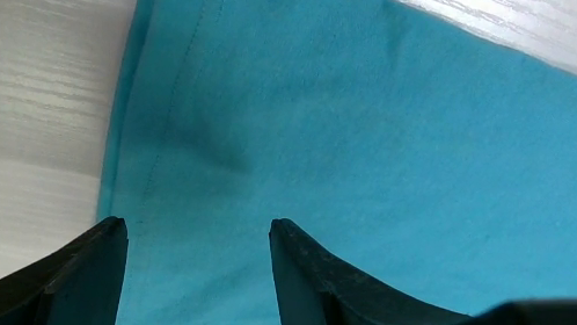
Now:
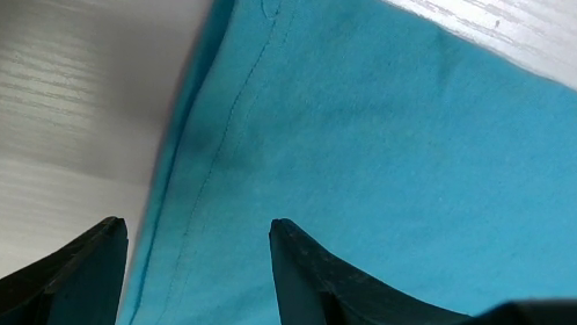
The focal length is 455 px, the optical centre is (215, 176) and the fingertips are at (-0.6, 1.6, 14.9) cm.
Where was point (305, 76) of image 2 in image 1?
[247, 51]
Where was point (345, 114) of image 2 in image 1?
[293, 91]
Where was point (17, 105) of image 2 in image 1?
out of view
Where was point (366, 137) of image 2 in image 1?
[319, 115]
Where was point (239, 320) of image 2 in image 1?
[206, 311]
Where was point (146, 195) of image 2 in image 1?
[95, 184]
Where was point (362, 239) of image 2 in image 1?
[325, 224]
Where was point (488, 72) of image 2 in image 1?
[441, 41]
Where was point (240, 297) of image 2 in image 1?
[205, 287]
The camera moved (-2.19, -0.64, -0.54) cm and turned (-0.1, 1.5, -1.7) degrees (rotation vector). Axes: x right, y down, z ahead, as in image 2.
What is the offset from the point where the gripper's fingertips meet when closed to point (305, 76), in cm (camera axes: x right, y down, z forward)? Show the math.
In image 1: (247, 51)
Lens distortion: small
With the camera's turn undone = (247, 51) rotated by (0.1, -1.5, 1.7) degrees = (239, 51)
Parallax in x = 239 - 305 = -66 px
Pixels from centre = 239 - 215 = 24 px
Depth = (focal length * move right - pixels from centre * move ahead) / parallax = (455 * (-2.19) - 24 * (-0.54)) / (-66) = (-996.45 - (-12.96)) / (-66) = -983.49 / (-66) = 14.9 cm
Right of the camera = (x - centre x) * depth / focal length = (305 - 215) * 14.9 / 455 = 2.9 cm
Down from the camera = (y - centre y) * depth / focal length = (76 - 176) * 14.9 / 455 = -3.3 cm
From the fingertips = (right, down, depth) - fingertips = (2.9, -3.3, 14.9) - (-0.6, 1.6, 14.9) = (3.5, -4.9, 0.0) cm
Between the fingers? no
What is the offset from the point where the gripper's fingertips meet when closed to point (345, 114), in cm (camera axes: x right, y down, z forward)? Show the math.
In image 1: (293, 91)
Lens distortion: small
With the camera's turn undone = (293, 91) rotated by (0.1, -1.5, 1.7) degrees = (283, 93)
Parallax in x = 283 - 345 = -62 px
Pixels from centre = 283 - 215 = 68 px
Depth = (focal length * move right - pixels from centre * move ahead) / parallax = (455 * (-2.19) - 68 * (-0.54)) / (-62) = (-996.45 - (-36.72)) / (-62) = -959.73 / (-62) = 15.5 cm
Right of the camera = (x - centre x) * depth / focal length = (345 - 215) * 15.5 / 455 = 4.4 cm
Down from the camera = (y - centre y) * depth / focal length = (114 - 176) * 15.5 / 455 = -2.1 cm
From the fingertips = (right, down, depth) - fingertips = (4.4, -2.1, 15.5) - (-0.6, 1.6, 14.9) = (5.0, -3.7, 0.6) cm
Between the fingers? no
